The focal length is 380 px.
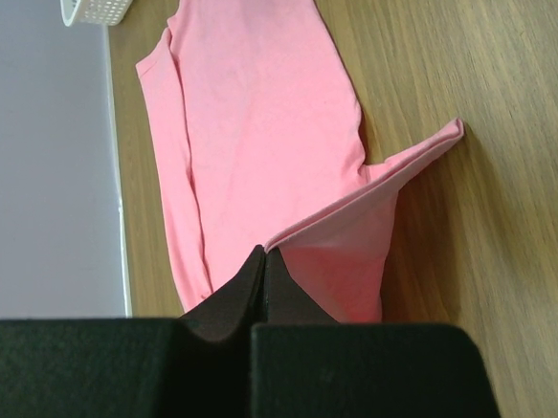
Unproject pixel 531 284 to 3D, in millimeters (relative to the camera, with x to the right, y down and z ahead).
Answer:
(143, 43, 208)

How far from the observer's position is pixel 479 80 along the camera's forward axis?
0.23 metres

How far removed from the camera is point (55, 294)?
0.65 m

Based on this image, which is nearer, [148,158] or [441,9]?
[441,9]

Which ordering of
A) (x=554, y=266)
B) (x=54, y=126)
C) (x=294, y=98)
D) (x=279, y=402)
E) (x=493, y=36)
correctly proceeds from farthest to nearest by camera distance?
(x=54, y=126), (x=294, y=98), (x=493, y=36), (x=554, y=266), (x=279, y=402)

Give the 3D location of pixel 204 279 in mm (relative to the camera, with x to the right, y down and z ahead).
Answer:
(-92, 88, 464)

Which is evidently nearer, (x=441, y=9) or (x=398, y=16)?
(x=441, y=9)

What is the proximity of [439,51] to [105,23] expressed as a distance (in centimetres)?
65.9

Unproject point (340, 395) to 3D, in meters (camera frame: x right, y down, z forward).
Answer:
(0.005, 0.015, 0.030)

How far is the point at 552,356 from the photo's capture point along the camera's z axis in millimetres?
201

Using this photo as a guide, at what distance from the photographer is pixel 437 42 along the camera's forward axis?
0.808 feet

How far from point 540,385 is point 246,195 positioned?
0.960ft

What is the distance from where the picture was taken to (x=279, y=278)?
4.20 inches

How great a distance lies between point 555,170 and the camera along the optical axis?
0.20 meters

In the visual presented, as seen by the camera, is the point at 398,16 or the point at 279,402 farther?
the point at 398,16

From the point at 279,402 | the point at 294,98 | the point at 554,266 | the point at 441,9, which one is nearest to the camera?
the point at 279,402

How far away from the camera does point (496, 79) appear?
22.0cm

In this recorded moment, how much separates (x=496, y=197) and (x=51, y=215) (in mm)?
700

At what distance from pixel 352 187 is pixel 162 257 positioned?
14.77 inches

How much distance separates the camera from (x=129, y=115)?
67.3 cm

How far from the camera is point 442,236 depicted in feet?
0.81

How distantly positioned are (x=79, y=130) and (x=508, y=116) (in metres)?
0.74

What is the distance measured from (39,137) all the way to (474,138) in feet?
2.38
